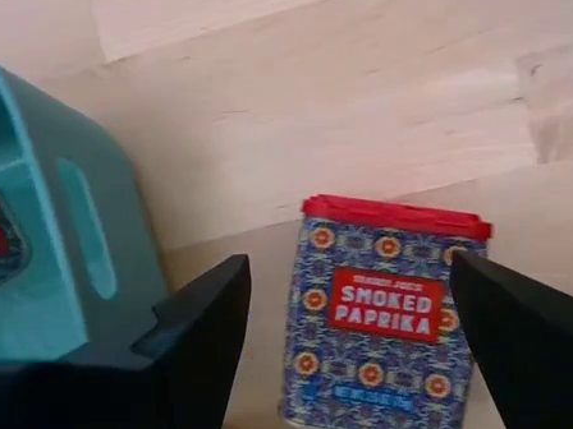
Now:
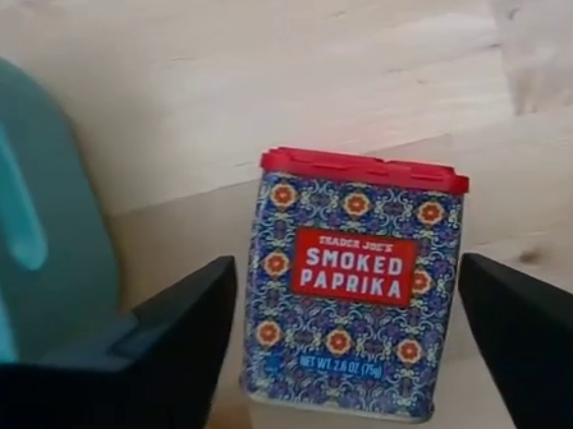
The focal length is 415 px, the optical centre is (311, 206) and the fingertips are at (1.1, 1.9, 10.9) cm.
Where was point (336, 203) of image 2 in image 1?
[370, 245]
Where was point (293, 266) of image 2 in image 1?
[330, 302]
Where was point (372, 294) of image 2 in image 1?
[403, 330]
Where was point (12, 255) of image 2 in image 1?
[91, 283]
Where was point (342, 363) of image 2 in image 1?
[374, 394]
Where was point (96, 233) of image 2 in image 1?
[152, 264]
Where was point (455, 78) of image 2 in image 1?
[481, 129]
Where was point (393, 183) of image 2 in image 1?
[421, 228]
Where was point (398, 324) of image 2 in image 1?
[427, 360]
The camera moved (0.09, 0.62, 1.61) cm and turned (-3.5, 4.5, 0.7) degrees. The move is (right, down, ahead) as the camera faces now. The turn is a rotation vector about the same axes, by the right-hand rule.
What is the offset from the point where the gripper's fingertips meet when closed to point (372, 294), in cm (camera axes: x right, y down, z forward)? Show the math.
In image 1: (403, 330)
Lens distortion: small
Without the rotation = (403, 330) rotated by (3.5, -4.5, -0.7) degrees = (369, 300)
Shift in y = 300 − 294 = 6 px, too small to triangulate
Estimated depth ≈ 13.0 cm
Right of the camera = (x − centre x) × depth ÷ focal length = (372 − 311) × 13.0 ÷ 415 = 1.9 cm
Down from the camera = (y − centre y) × depth ÷ focal length = (294 − 206) × 13.0 ÷ 415 = 2.8 cm
Offset = (right, down, depth) − fingertips = (1.9, 2.8, 13.0) − (1.1, 1.9, 10.9) = (0.8, 0.9, 2.1) cm
Would closing now pinch that exact spot? no
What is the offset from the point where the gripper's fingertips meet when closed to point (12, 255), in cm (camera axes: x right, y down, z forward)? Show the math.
In image 1: (91, 283)
Lens distortion: small
Without the rotation = (91, 283) rotated by (3.5, -4.5, -0.7) degrees = (51, 263)
Shift in x = 51 − 12 = 39 px
Pixels from centre = 51 − 311 = -260 px
Depth = (focal length × move right − pixels from centre × move ahead) ÷ shift = (415 × 0.09 − (-260) × 1.61) ÷ 39 = (37.35 − (-418.6)) ÷ 39 = 455.95 ÷ 39 = 11.7 cm
Right of the camera ≈ -8.6 cm
Down from the camera ≈ 1.4 cm
Offset = (right, down, depth) − fingertips = (-8.6, 1.4, 11.7) − (1.1, 1.9, 10.9) = (-9.7, -0.5, 0.8) cm
Would closing now pinch that exact spot? no
